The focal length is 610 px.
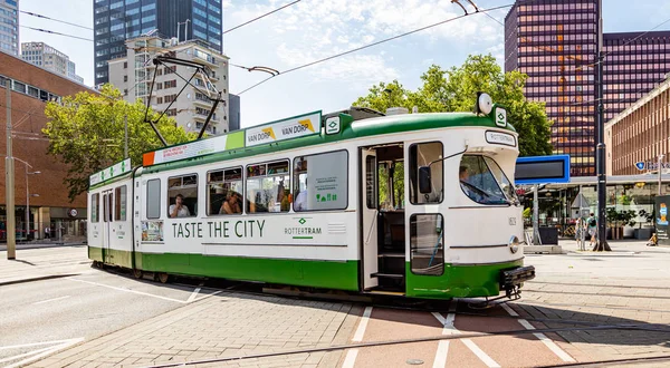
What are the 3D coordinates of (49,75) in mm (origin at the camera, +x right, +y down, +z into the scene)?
(-26925, -10275, 57969)

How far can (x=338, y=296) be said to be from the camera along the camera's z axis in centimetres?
1016

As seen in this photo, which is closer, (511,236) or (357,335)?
(357,335)

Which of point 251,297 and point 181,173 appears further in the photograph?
point 181,173

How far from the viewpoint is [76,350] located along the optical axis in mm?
7184

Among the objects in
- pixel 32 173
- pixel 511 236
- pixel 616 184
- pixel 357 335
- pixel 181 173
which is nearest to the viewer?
pixel 357 335

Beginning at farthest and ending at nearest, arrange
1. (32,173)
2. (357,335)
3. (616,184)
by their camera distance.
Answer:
(32,173) > (616,184) > (357,335)

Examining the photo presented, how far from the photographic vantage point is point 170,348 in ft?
23.2

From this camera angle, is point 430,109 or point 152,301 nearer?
point 152,301

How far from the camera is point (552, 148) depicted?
44.4 m

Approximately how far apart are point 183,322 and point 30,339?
1.97m

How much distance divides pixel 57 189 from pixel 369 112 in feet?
180

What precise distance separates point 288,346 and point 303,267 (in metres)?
3.27

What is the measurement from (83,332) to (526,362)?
5.85 m

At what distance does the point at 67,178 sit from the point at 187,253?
148 feet

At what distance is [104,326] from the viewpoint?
8.87m

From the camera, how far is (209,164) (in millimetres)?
12562

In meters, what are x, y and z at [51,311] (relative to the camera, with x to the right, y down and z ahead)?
(-4.82, 2.18, 10.46)

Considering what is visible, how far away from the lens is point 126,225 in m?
15.7

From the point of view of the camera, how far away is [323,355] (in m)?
6.55

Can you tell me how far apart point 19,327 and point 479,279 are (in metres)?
6.75

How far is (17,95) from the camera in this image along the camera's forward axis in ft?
171

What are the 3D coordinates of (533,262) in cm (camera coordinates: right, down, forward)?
(600, 239, 1861)
